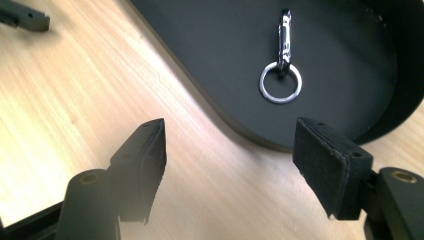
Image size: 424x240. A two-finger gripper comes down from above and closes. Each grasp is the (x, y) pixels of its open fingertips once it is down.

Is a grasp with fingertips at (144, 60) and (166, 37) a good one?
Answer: No

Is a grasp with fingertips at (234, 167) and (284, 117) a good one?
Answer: Yes

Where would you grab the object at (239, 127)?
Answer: [[188, 102], [215, 77]]

